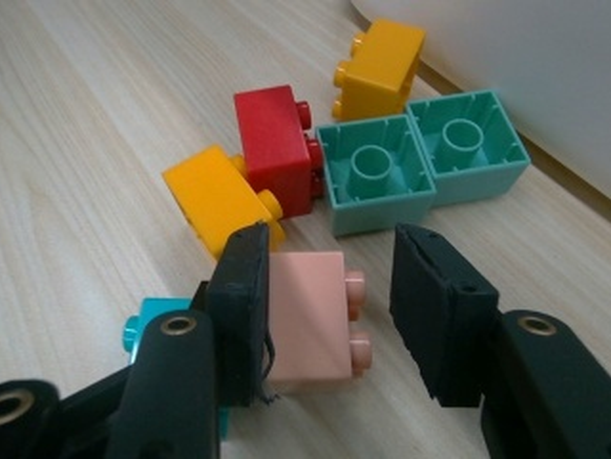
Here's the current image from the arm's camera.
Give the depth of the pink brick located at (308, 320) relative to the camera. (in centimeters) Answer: Roughly 8.8 cm from the viewpoint.
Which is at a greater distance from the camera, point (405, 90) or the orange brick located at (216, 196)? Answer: It's point (405, 90).
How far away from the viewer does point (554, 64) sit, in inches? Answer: About 4.9 in from the camera.
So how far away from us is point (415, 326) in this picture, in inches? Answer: Close to 3.3 in.
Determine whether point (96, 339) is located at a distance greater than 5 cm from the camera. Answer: yes
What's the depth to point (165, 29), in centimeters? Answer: It's roughly 19.4 cm from the lens.
